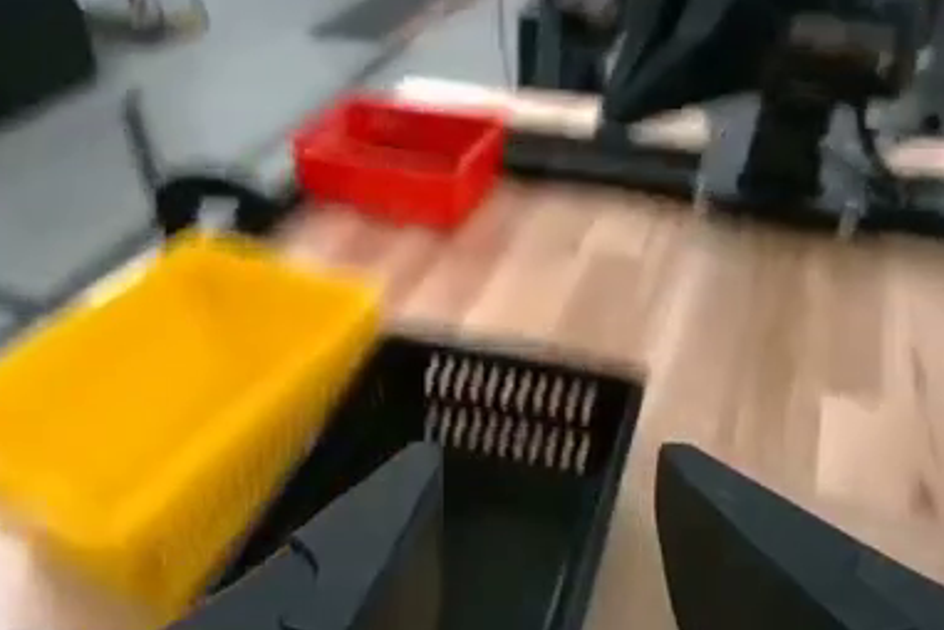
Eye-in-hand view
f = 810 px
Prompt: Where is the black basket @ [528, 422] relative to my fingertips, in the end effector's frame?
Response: Right 0.7 cm; down 9.9 cm; forward 22.6 cm.

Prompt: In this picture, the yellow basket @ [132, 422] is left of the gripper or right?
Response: Left.

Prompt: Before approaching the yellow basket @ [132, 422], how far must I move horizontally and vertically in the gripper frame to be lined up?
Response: Left 17.4 cm; down 10.3 cm.

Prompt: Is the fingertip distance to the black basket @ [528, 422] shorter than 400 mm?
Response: Yes.

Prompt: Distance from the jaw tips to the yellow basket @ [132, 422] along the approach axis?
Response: 23.5 cm.

